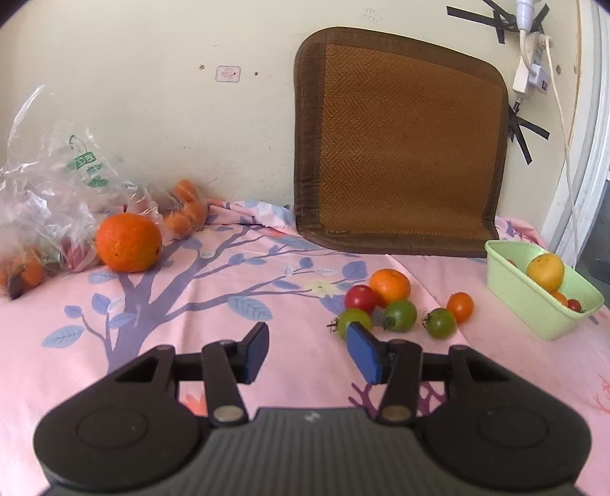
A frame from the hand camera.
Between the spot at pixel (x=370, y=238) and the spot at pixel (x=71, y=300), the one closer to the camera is the spot at pixel (x=71, y=300).
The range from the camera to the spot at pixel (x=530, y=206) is 52cm.
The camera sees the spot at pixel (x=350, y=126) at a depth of 38cm.
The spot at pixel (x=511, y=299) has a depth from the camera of 29cm.
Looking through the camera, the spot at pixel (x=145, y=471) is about 4cm away.
